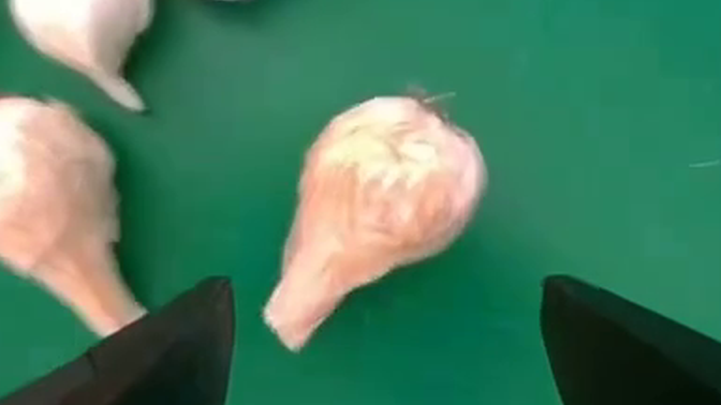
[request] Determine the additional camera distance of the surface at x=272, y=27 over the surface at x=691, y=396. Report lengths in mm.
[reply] 95 mm.
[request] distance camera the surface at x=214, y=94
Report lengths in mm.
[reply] 168 mm.
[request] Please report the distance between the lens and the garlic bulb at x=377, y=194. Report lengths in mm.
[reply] 133 mm.
